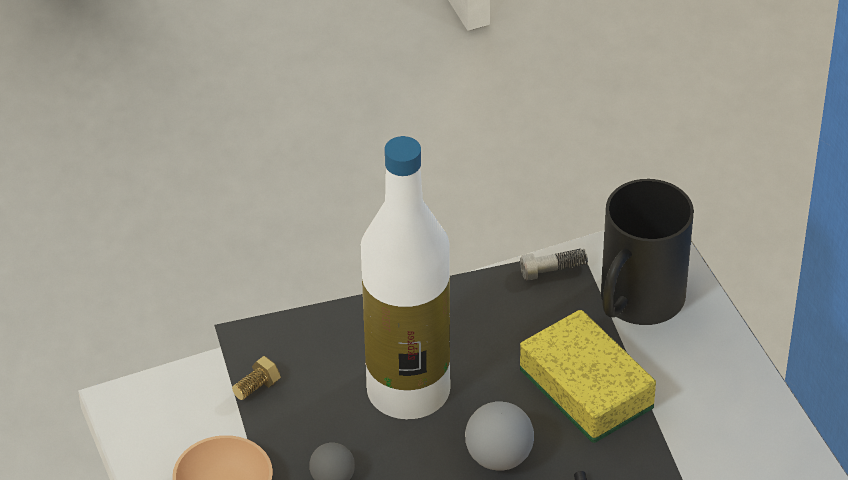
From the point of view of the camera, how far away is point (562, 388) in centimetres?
222.8

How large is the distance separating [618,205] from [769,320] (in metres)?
1.15

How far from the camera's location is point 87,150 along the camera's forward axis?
3658 millimetres

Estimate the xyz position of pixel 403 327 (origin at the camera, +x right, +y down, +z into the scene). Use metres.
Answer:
(-0.018, 0.075, 2.160)

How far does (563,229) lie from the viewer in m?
3.54

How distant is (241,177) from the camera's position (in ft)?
11.86

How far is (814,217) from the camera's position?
2.52 m

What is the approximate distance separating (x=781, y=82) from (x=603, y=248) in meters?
1.50

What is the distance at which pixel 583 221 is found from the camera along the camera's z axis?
354.6 cm

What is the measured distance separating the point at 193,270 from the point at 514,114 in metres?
0.55

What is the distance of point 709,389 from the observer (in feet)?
7.45

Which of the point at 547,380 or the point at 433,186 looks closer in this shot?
the point at 547,380

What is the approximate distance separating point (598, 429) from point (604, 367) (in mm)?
59

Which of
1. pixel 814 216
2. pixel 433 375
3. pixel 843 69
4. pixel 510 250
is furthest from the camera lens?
pixel 510 250

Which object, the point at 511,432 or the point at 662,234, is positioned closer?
the point at 511,432

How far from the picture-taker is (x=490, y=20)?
3.85 metres

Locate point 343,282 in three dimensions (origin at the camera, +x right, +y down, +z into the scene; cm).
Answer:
(-11.1, 5.9, 346.9)
